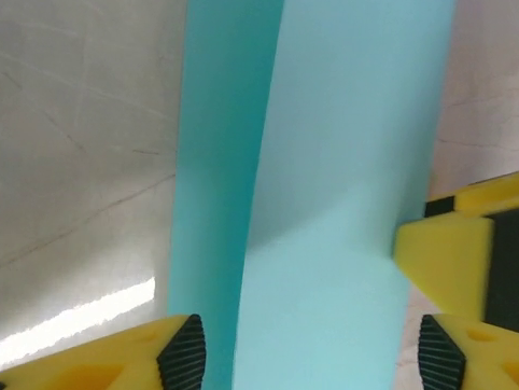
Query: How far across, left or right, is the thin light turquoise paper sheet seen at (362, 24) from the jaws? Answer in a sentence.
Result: Lining my fingers up with the thin light turquoise paper sheet seen at (362, 24) takes a sideways move of 1.4cm right.
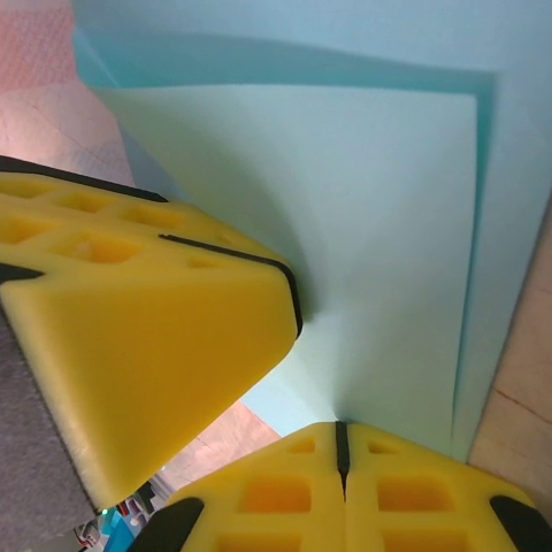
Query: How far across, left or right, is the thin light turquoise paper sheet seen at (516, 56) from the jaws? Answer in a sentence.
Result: Lining my fingers up with the thin light turquoise paper sheet seen at (516, 56) takes a sideways move of 1.5cm right.
